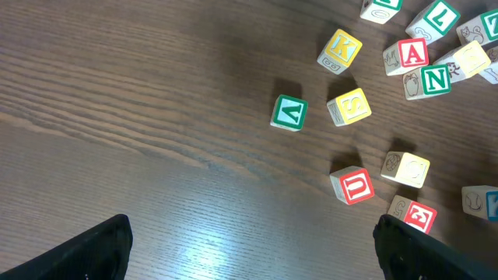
### Stitching this image onto the left end of a panorama, would the yellow cube at (348, 106) sit nearer the stitch line than the far edge?
A. yes
B. no
A. yes

### If you cut the picture in two and binned the half without the yellow cube at (348, 106), which half, right or left, did you bin?
A. left
B. right
A. left

